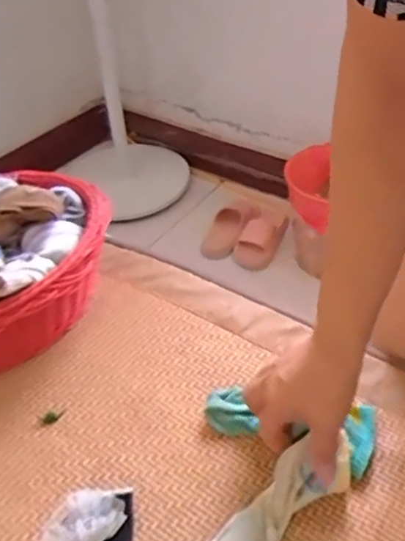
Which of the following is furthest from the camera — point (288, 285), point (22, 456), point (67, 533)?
point (288, 285)

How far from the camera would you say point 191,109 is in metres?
1.573

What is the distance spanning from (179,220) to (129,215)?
13.8cm

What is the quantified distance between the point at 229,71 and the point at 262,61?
9.9 centimetres

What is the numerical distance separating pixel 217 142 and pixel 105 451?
3.910ft

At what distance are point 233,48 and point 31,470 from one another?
1231 millimetres

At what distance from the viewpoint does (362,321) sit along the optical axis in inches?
16.92

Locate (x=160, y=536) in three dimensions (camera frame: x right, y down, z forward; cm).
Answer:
(-2.9, 21.3, 52.8)

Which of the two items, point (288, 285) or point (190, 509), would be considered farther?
point (288, 285)

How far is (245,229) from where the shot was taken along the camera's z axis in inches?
56.33

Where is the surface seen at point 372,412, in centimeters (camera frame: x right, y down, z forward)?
(16.6, 13.2, 55.3)

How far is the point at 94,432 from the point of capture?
59.6 centimetres

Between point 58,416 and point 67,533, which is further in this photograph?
point 58,416

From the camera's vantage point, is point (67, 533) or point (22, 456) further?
point (22, 456)

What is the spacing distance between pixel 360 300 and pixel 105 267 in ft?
1.321

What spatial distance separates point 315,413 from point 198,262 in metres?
0.986

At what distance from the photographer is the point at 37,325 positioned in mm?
623

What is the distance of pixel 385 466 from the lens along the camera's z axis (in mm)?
530

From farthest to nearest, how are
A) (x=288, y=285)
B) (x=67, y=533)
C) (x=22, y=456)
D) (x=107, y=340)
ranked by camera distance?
1. (x=288, y=285)
2. (x=107, y=340)
3. (x=22, y=456)
4. (x=67, y=533)

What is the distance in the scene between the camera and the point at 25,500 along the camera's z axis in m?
0.562

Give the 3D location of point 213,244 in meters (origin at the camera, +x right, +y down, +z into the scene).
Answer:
(0.032, -0.074, 1.420)

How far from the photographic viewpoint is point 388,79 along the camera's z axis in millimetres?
318

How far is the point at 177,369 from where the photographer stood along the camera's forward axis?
2.072 ft
